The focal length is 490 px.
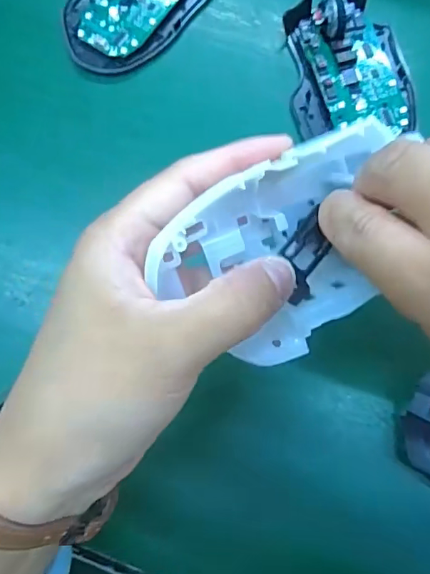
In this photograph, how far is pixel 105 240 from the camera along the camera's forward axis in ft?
0.541

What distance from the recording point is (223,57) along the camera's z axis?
319 millimetres

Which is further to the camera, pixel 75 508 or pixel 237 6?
pixel 237 6

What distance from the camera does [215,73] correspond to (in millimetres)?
321

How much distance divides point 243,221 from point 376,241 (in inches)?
2.77

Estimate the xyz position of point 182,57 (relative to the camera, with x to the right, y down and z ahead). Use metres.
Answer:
(-0.021, -0.151, 0.315)

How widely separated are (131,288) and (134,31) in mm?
223

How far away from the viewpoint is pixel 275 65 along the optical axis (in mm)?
323

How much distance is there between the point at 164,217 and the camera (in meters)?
0.171

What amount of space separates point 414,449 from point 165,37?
0.932 feet

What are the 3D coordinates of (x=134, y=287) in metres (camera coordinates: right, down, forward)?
(-0.026, 0.000, 0.160)

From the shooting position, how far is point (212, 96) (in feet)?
1.064

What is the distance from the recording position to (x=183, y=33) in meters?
0.314

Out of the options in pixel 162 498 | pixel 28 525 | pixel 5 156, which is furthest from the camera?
pixel 5 156

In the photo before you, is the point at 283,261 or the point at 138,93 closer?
the point at 283,261

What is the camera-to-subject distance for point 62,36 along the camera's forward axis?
313 millimetres

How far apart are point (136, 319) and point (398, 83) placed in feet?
0.797

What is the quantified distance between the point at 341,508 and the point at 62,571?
0.464 ft

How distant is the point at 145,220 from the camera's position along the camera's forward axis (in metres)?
0.169

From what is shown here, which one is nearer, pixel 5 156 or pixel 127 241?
pixel 127 241

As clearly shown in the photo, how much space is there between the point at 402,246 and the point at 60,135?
25.2 centimetres

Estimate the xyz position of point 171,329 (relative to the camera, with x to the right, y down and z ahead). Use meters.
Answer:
(-0.013, 0.012, 0.147)

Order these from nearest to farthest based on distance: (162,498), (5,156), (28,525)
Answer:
(28,525), (162,498), (5,156)
